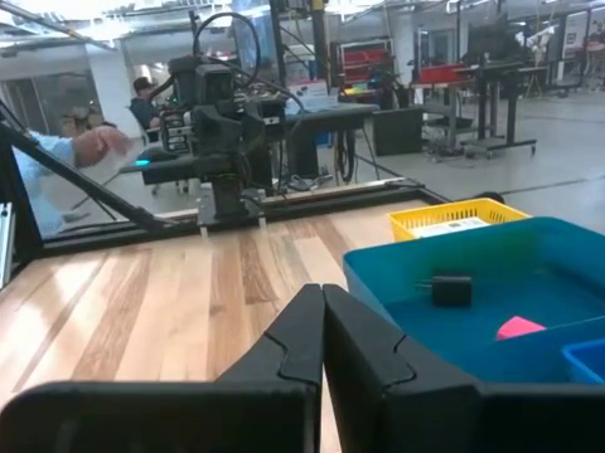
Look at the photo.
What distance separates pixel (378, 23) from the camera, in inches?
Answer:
131.7
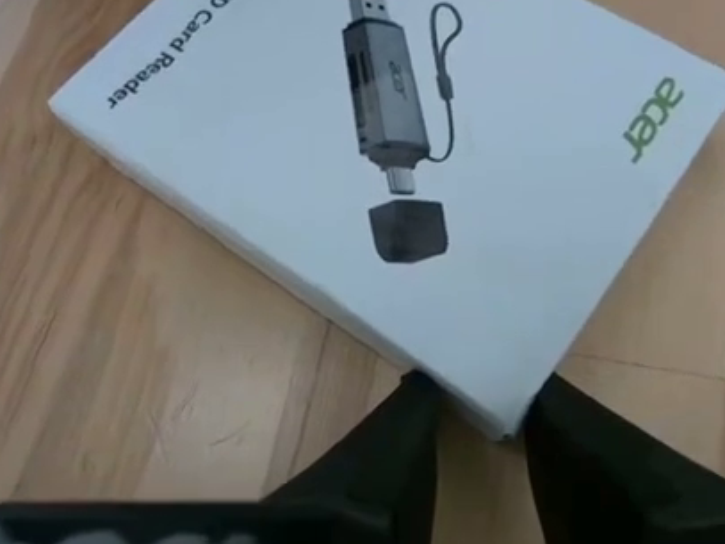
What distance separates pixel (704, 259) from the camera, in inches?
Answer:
4.6
